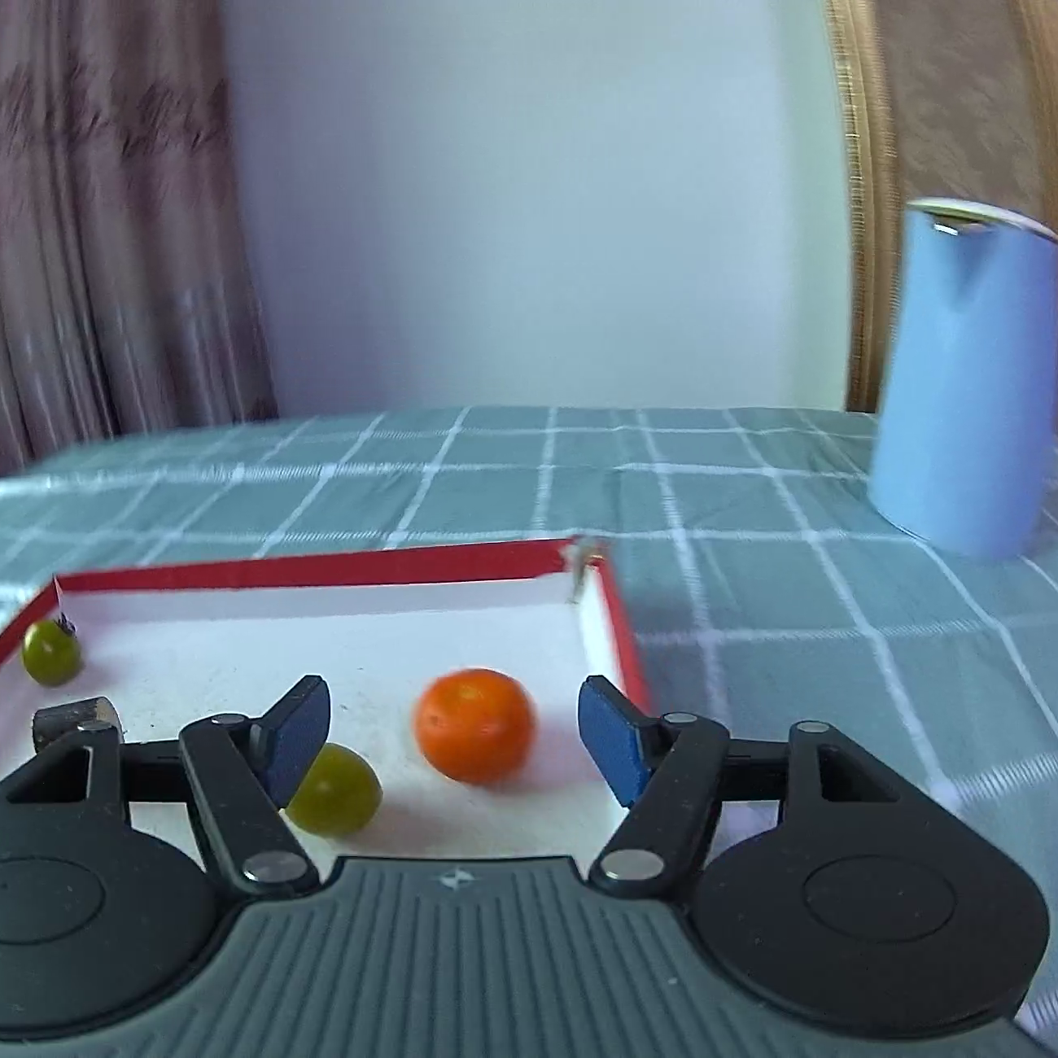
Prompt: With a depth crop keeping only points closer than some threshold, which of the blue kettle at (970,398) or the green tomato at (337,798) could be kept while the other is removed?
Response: The green tomato.

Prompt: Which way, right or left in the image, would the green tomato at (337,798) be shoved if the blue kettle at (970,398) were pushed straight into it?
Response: Left.

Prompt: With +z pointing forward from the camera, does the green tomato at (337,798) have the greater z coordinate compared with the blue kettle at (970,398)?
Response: No.

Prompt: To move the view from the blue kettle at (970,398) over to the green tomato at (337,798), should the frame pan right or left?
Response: Left.

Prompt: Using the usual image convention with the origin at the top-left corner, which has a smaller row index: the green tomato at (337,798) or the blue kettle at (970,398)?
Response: The blue kettle.

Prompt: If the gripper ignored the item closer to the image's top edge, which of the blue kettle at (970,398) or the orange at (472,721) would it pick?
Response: The orange.

